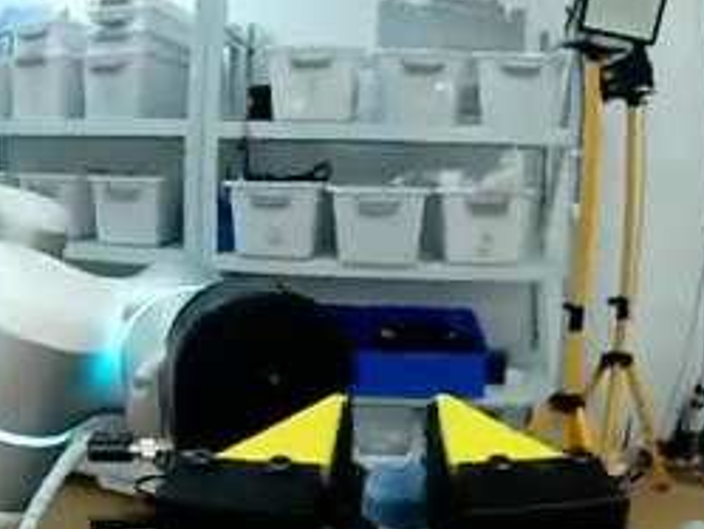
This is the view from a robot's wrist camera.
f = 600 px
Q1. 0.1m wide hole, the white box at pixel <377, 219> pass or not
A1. no

